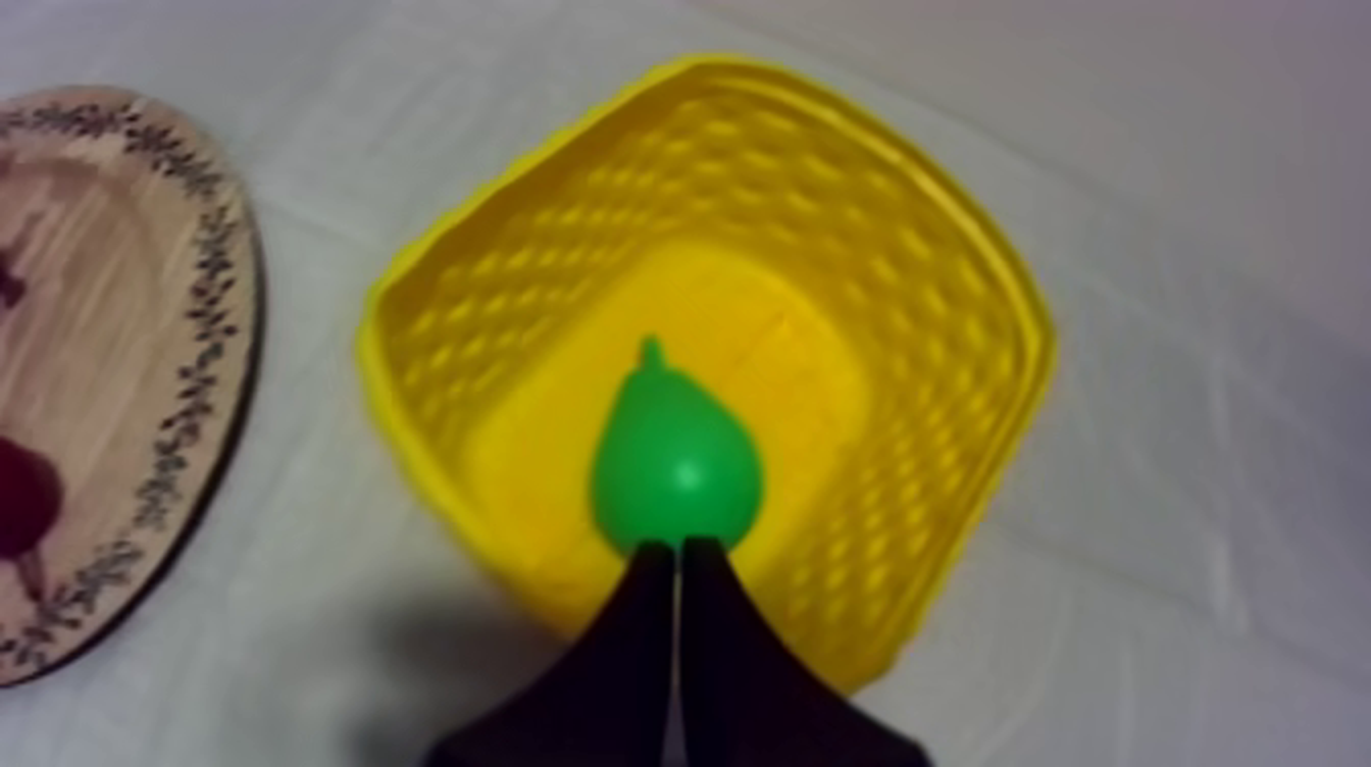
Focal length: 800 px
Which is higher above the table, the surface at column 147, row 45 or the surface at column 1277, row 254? the surface at column 1277, row 254
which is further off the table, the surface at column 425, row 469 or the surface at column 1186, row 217 the surface at column 425, row 469
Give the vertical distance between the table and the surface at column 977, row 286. approximately 79 millimetres
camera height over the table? approximately 298 millimetres
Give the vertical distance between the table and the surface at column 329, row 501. approximately 0 millimetres
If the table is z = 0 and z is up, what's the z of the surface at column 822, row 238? approximately 37 millimetres
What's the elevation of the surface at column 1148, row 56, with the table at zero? approximately 105 millimetres
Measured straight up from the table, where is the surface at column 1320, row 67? approximately 169 millimetres
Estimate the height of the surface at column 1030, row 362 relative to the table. approximately 93 millimetres
